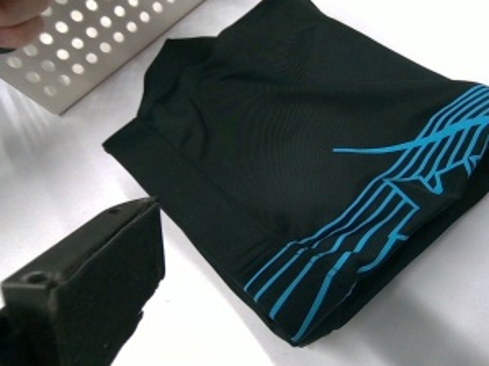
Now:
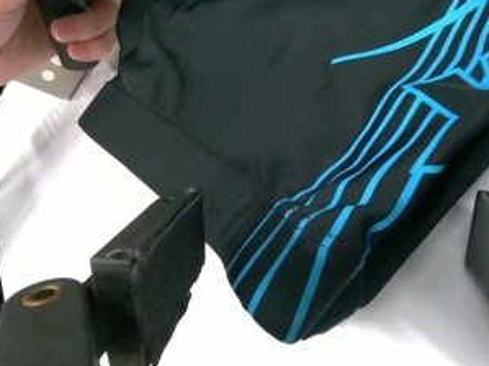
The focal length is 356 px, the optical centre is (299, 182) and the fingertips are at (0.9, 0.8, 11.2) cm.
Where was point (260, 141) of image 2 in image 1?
[271, 195]
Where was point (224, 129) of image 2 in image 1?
[240, 180]
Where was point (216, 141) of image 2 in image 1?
[233, 188]
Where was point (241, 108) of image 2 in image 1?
[257, 167]
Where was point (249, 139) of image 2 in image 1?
[261, 192]
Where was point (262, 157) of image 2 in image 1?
[270, 208]
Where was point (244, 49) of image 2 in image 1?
[266, 123]
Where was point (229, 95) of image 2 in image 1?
[248, 154]
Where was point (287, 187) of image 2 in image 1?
[295, 233]
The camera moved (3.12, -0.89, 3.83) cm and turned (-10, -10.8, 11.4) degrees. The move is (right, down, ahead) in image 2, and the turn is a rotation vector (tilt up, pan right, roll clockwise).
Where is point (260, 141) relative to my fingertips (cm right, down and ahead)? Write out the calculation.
In image 1: (271, 195)
Lens distortion: small
Without the rotation = (271, 195) rotated by (10, 10.8, -11.4) degrees = (335, 131)
Disparity in x = 335 - 260 = 75 px
Pixels from centre = 335 - 299 = 36 px
Depth = (focal length · move right - pixels from centre · move ahead) / disparity = (356 · 3.12 - 36 · 3.83) / 75 = (1110.72 - 137.88) / 75 = 972.84 / 75 = 13.0 cm
Right of the camera = (x - centre x) · depth / focal length = (260 - 299) · 13.0 / 356 = -1.4 cm
Down from the camera = (y - centre y) · depth / focal length = (141 - 182) · 13.0 / 356 = -1.5 cm
Offset = (right, down, depth) - fingertips = (-1.4, -1.5, 13.0) - (0.9, 0.8, 11.2) = (-2.3, -2.3, 1.8) cm
Between the fingers? no
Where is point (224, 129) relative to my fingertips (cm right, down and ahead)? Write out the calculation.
In image 1: (240, 180)
Lens distortion: small
Without the rotation = (240, 180) rotated by (10, 10.8, -11.4) degrees = (302, 123)
Disparity in x = 302 - 224 = 78 px
Pixels from centre = 302 - 299 = 3 px
Depth = (focal length · move right - pixels from centre · move ahead) / disparity = (356 · 3.12 - 3 · 3.83) / 78 = (1110.72 - 11.49) / 78 = 1099.23 / 78 = 14.1 cm
Right of the camera = (x - centre x) · depth / focal length = (224 - 299) · 14.1 / 356 = -3.0 cm
Down from the camera = (y - centre y) · depth / focal length = (129 - 182) · 14.1 / 356 = -2.1 cm
Offset = (right, down, depth) - fingertips = (-3.0, -2.1, 14.1) - (0.9, 0.8, 11.2) = (-3.9, -2.9, 2.9) cm
Between the fingers? no
